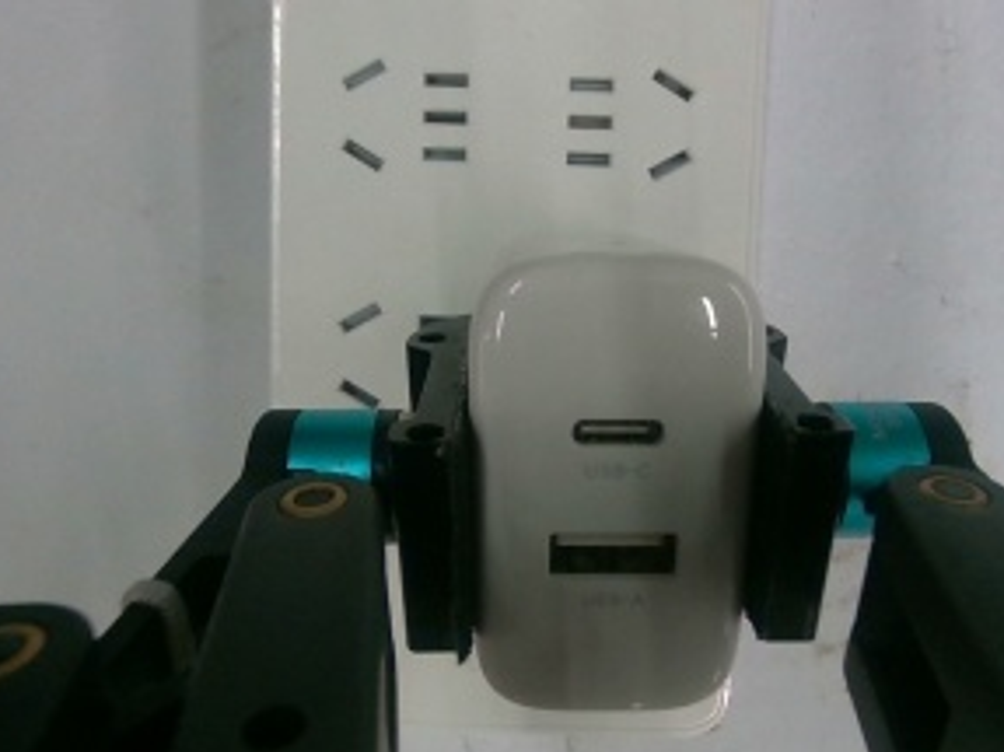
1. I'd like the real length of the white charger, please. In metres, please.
0.058 meters
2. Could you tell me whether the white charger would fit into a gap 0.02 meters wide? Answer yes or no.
no
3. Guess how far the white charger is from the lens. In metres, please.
0.089 meters
